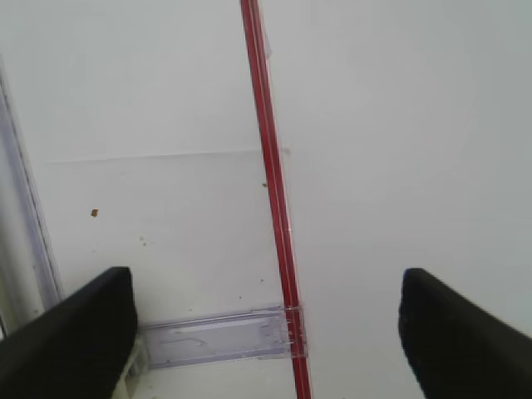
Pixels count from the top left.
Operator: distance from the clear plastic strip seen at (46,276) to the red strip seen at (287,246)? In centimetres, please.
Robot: 16.6 cm
